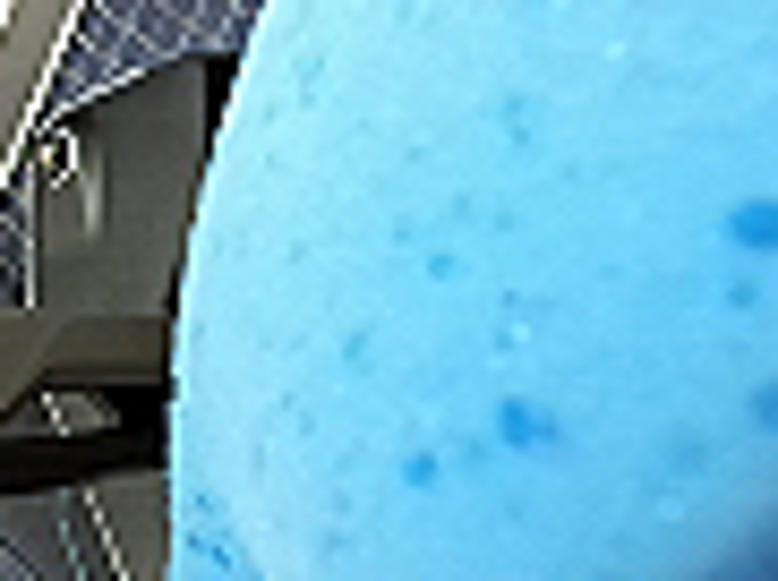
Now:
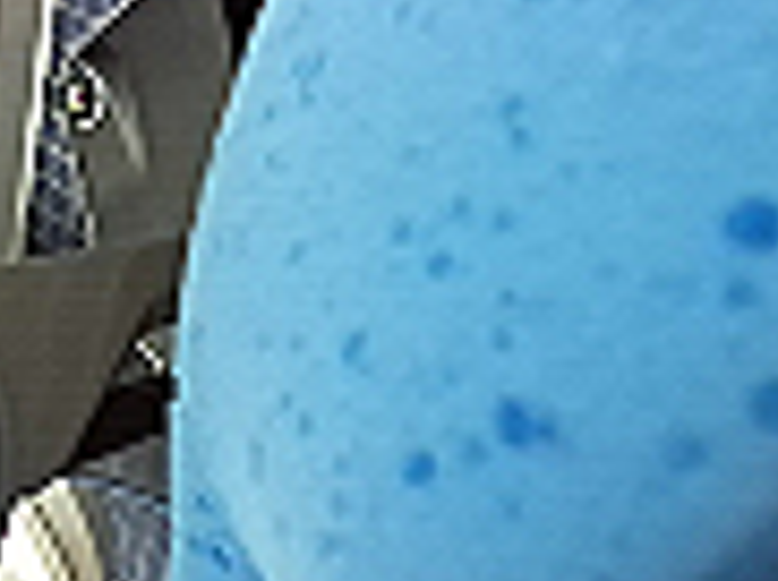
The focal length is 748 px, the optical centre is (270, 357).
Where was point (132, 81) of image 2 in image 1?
[106, 155]
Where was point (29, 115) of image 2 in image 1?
[7, 153]
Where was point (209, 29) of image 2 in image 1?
[188, 125]
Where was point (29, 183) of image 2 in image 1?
out of view
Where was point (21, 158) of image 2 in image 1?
out of view
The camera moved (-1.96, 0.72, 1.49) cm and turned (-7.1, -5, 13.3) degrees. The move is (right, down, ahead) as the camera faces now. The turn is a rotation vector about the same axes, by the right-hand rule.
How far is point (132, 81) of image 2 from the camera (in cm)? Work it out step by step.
In image 1: (106, 155)
Lens distortion: small
With the camera's turn undone = (106, 155) rotated by (7.1, 5, -13.3) degrees = (114, 94)
Parallax in x = 114 - 132 = -18 px
Pixels from centre = 114 - 270 = -156 px
Depth = (focal length · move right - pixels from centre · move ahead) / parallax = (748 · (-1.96) - (-156) · 1.49) / (-18) = (-1466.08 - (-232.44)) / (-18) = -1233.64 / (-18) = 68.5 cm
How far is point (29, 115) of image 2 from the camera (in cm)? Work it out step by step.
In image 1: (7, 153)
Lens distortion: small
With the camera's turn undone = (7, 153) rotated by (7.1, 5, -13.3) degrees = (19, 118)
Parallax in x = 19 - 29 = -10 px
Pixels from centre = 19 - 270 = -251 px
Depth = (focal length · move right - pixels from centre · move ahead) / parallax = (748 · (-1.96) - (-251) · 1.49) / (-10) = (-1466.08 - (-373.99)) / (-10) = -1092.09 / (-10) = 109.2 cm
